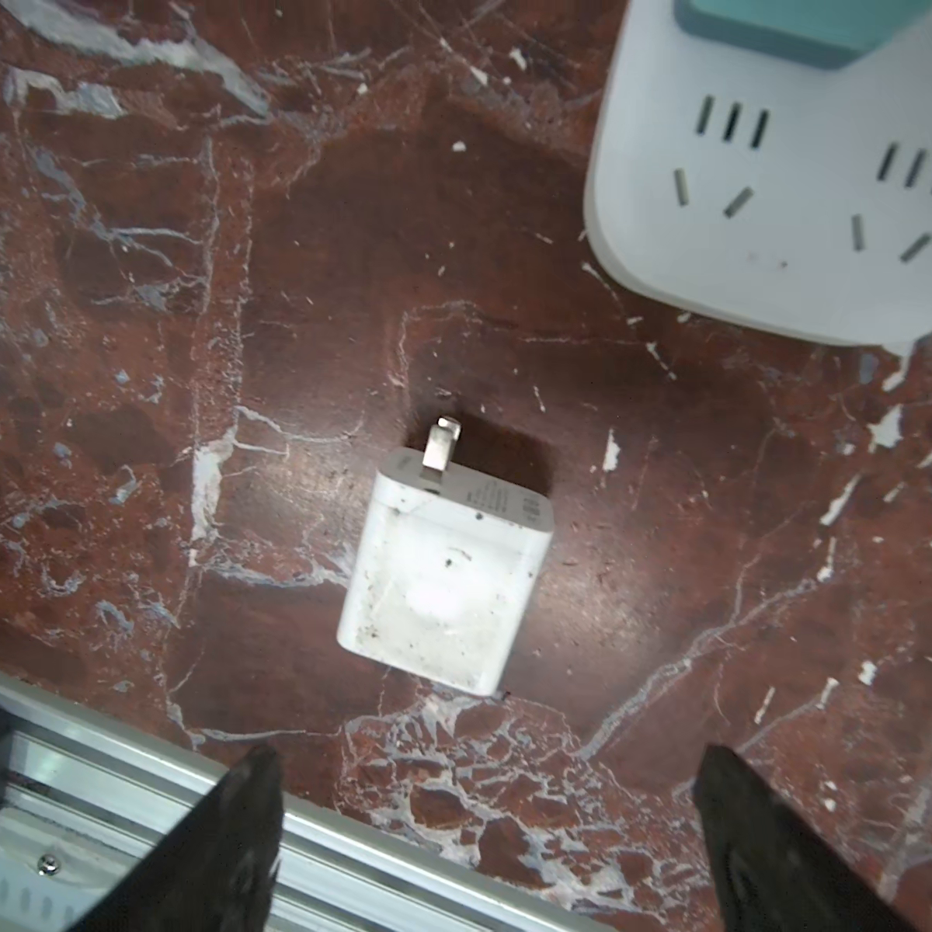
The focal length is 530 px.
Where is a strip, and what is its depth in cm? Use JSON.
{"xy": [806, 241], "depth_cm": 12.3}
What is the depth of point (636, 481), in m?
0.17
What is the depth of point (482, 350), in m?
0.17
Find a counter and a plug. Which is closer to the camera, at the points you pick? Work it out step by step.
Counter: pixel (0, 323), depth ≈ 17.8 cm
Plug: pixel (443, 581), depth ≈ 15.5 cm
Compare the depths: 15.5 < 17.8
Closer to the camera: plug
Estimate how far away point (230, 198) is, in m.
0.16
